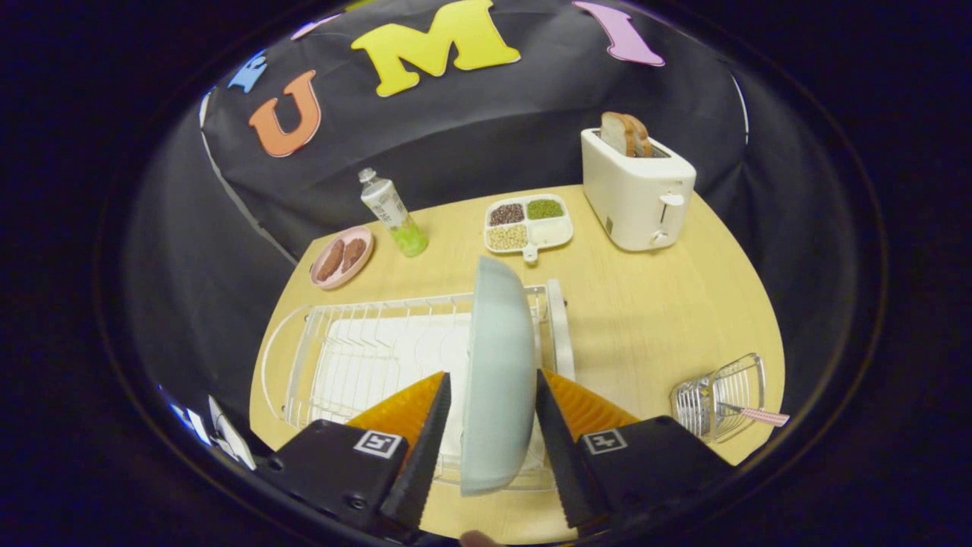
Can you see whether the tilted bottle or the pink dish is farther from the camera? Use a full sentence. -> Of the pair the tilted bottle and the pink dish, the one farther out is the pink dish.
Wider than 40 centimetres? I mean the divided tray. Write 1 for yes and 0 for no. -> 0
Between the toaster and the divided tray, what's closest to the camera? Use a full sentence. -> Comparing the toaster with the divided tray, the nearer to the camera is the toaster.
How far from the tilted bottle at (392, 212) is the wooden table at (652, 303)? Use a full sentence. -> The actual distance between the wooden table and the tilted bottle is close to 43.3 centimetres.
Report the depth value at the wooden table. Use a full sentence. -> The wooden table appears at a camera distance of 29.5 centimetres.
